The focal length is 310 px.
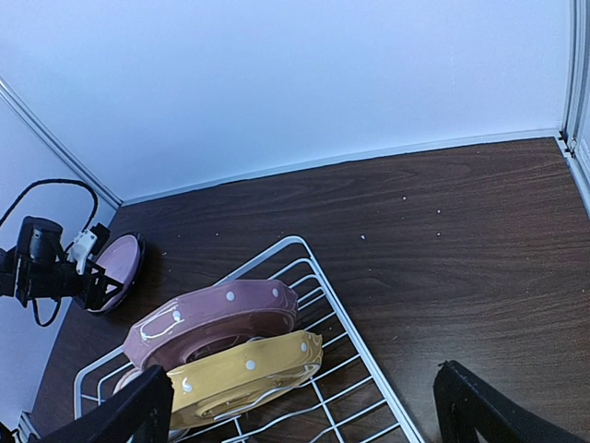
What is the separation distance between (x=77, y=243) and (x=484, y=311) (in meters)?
0.629

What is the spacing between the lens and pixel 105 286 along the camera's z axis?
47.4cm

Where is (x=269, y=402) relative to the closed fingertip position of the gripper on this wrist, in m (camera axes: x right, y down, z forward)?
(-0.038, 0.170, 0.246)

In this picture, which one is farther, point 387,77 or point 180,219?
point 180,219

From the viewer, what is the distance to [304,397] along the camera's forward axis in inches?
12.86

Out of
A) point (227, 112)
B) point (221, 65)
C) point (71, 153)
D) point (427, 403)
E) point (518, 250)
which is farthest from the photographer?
point (71, 153)

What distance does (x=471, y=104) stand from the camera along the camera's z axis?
421 mm

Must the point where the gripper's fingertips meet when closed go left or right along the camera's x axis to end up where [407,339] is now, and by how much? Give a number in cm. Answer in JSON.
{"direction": "right", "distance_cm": 12.0}

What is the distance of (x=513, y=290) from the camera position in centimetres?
29.6

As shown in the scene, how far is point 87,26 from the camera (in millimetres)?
424

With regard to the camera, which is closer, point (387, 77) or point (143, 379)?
point (143, 379)

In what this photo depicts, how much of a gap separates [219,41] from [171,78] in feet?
0.442

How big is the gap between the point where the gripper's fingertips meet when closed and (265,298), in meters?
0.178

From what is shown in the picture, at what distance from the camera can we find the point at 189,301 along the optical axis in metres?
0.231

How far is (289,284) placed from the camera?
17.24 inches

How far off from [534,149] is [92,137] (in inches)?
37.92

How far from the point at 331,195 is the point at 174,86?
0.356m

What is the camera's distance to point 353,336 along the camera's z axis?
343mm

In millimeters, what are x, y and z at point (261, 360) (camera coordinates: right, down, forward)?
(-27, 99, 204)

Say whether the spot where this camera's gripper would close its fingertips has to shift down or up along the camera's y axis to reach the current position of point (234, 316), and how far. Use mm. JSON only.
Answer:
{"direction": "down", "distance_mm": 25}

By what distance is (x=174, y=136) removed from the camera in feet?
2.053

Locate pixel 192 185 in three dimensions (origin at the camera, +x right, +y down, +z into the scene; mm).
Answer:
(-267, -86, 746)

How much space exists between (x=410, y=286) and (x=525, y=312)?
146mm

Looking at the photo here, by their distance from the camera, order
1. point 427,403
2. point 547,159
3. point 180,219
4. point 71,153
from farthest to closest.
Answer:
point 71,153 > point 180,219 > point 547,159 > point 427,403

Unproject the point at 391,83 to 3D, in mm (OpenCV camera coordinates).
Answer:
(141, -208, 435)

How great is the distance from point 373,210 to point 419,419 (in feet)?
0.959

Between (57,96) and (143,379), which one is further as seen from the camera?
(57,96)
